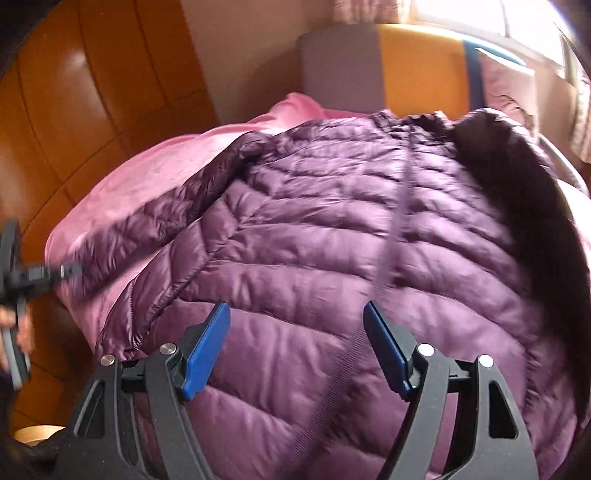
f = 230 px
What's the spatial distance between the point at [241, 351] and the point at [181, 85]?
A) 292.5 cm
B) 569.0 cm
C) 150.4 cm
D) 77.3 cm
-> C) 150.4 cm
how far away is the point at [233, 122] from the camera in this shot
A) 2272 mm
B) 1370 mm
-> B) 1370 mm
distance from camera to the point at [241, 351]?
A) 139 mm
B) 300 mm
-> A) 139 mm
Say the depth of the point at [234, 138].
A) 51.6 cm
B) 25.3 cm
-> A) 51.6 cm
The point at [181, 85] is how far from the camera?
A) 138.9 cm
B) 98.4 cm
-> B) 98.4 cm
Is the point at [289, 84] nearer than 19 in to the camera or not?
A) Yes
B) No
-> B) No
